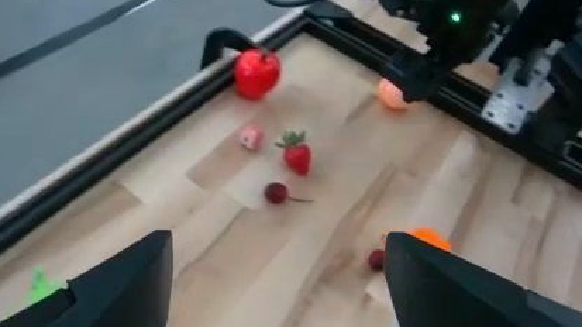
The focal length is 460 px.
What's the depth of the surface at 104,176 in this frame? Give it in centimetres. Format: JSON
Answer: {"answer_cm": 44.9}
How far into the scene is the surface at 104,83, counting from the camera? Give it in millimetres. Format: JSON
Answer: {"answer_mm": 1685}
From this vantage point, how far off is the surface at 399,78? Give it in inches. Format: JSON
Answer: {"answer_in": 19.1}
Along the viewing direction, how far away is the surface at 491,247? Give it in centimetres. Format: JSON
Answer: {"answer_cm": 52.5}
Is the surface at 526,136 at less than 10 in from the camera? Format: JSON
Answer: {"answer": false}
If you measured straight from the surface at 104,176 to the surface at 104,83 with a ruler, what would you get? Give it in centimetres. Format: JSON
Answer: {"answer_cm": 138.0}
